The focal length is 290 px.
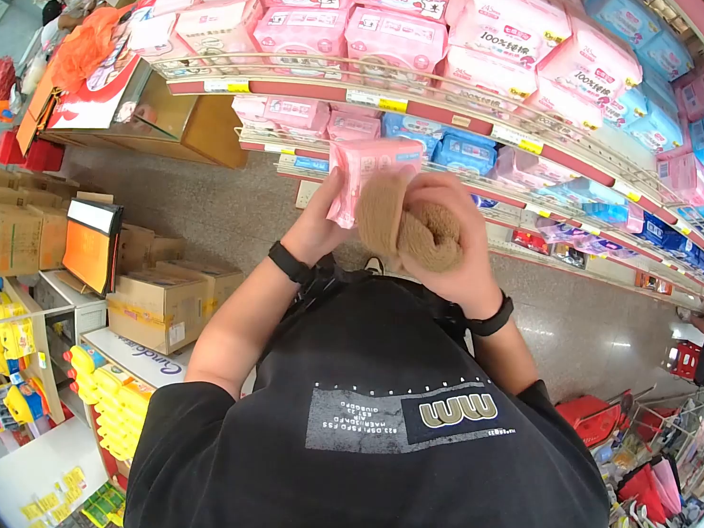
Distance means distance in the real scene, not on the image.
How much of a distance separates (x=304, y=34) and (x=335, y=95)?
0.10 metres

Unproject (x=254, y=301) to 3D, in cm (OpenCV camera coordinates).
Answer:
(-11.9, 4.6, 34.2)

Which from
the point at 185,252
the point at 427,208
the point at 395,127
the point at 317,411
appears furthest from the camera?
the point at 185,252

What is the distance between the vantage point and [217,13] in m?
0.21

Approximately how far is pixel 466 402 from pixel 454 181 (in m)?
0.20

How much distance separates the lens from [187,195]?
152.7 cm

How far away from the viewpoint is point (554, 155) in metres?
0.32

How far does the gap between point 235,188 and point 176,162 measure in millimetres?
491

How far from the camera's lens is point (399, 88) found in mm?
307

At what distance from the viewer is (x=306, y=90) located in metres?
0.34

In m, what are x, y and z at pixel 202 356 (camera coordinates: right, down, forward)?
(-0.199, 0.125, 0.342)

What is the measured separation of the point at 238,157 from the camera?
1.45m

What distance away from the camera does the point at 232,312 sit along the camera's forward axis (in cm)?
34.7

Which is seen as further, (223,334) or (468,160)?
(468,160)

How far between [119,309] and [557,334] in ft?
7.76

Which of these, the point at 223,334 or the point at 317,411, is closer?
the point at 317,411

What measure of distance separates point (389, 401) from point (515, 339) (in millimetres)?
201

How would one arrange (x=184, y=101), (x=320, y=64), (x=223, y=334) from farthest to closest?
(x=184, y=101) > (x=223, y=334) > (x=320, y=64)

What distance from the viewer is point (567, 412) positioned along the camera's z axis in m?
1.31

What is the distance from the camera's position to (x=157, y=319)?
0.90 meters

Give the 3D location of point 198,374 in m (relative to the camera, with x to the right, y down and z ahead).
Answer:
(-0.204, 0.148, 0.330)

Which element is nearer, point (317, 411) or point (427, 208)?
point (317, 411)

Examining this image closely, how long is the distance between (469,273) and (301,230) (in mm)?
193
